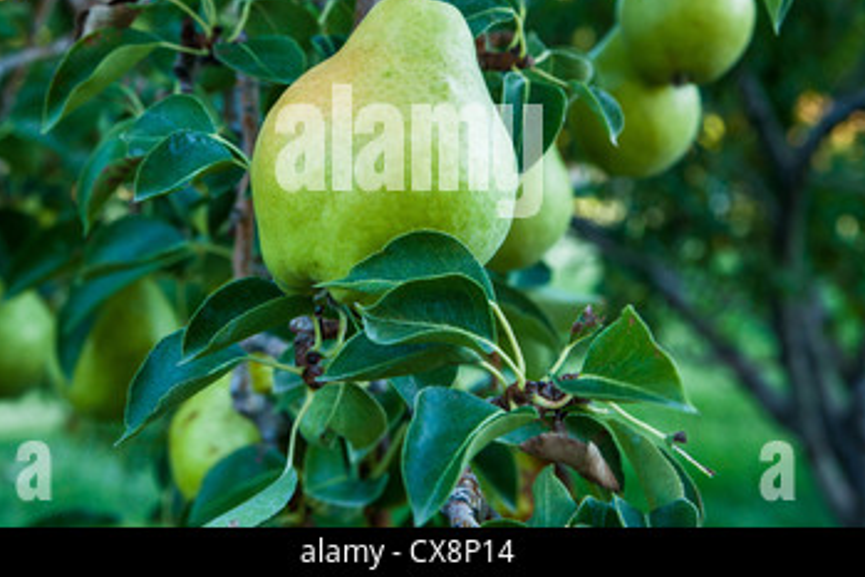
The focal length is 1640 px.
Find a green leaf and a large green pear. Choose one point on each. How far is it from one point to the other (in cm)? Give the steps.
Green leaf: at (415, 263), depth: about 44.2 cm
Large green pear: at (382, 149), depth: about 45.1 cm
Difference in the image plane: about 3.2 cm
Depth difference = 45.1 - 44.2 = 0.9 cm
Total distance = sqrt(difference in the image plane^2 + depth difference^2) = sqrt(3.2^2 + 0.9^2) = 3.3 cm
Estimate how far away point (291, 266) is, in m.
0.468
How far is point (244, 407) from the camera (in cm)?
64.5
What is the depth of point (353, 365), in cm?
45.5
